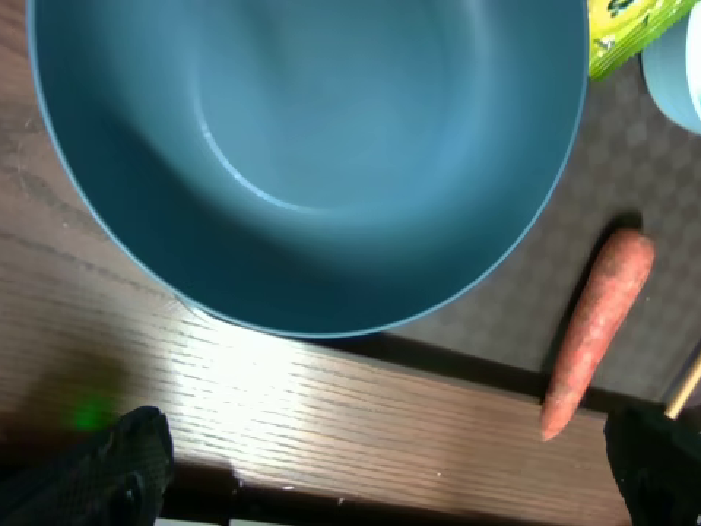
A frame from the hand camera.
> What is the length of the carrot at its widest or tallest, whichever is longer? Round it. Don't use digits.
twelve centimetres
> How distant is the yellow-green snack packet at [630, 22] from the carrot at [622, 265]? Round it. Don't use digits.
twelve centimetres
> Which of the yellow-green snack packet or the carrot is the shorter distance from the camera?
the yellow-green snack packet
